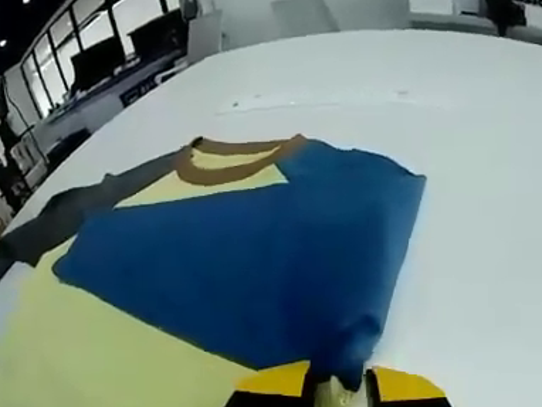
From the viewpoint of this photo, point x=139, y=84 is 77.9 inches away.
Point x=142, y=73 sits 78.2 inches from the camera.
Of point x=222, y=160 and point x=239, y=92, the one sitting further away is point x=239, y=92.
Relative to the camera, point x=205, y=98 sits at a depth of 20.2 inches.
